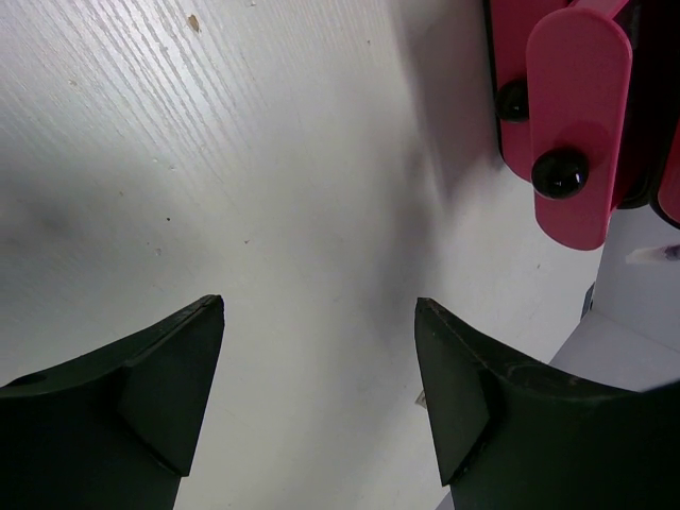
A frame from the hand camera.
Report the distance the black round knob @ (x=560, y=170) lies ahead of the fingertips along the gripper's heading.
0.109 m
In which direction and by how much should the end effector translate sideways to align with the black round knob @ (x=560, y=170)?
0.135 m to the right
